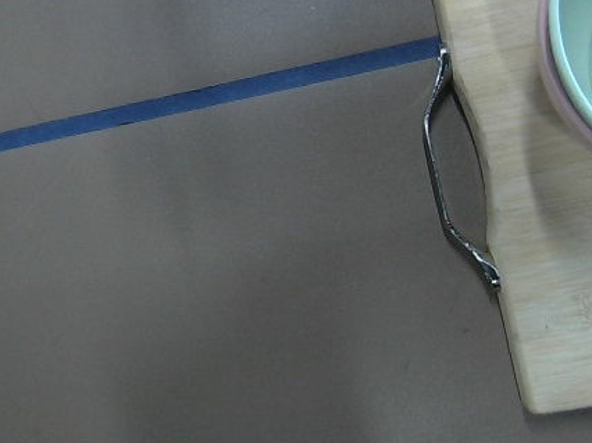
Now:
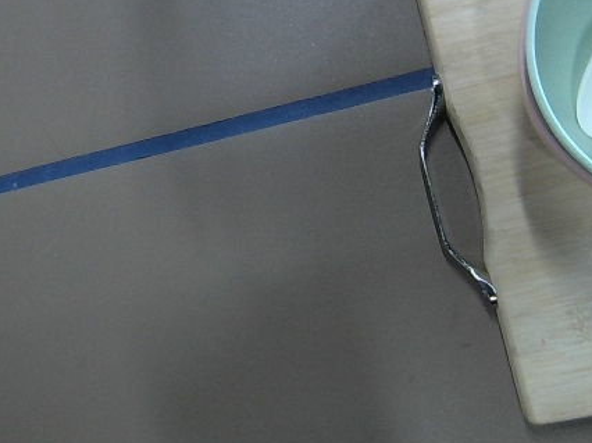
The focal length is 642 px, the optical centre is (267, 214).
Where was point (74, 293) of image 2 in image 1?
[50, 267]
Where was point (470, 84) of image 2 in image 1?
[480, 53]
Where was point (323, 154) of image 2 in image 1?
[320, 125]
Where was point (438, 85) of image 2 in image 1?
[446, 54]
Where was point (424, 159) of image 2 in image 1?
[428, 132]
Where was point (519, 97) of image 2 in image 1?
[532, 69]
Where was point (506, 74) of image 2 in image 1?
[518, 44]
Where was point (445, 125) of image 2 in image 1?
[450, 98]
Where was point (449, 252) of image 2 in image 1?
[451, 231]
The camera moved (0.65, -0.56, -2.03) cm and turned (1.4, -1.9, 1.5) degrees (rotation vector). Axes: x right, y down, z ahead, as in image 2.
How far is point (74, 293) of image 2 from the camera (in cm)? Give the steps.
Match in image 1: (50, 267)
Lens distortion: small
Without the rotation = (50, 267) rotated by (-1.4, 1.9, -1.5) degrees = (75, 288)
Disparity in y = 288 - 293 = -5 px, too small to triangulate
Depth ≈ 36.1 cm
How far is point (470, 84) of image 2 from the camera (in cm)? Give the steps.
Match in image 1: (480, 53)
Lens distortion: small
Without the rotation = (480, 53) rotated by (-1.4, 1.9, -1.5) degrees = (498, 62)
Disparity in x = 498 - 470 = 28 px
Pixels from centre = 498 - 267 = 231 px
Depth = (focal length × move right - pixels from centre × move ahead) / disparity = (642 × 0.65 - 231 × (-2.03)) / 28 = (417.3 - (-468.93)) / 28 = 886.23 / 28 = 31.7 cm
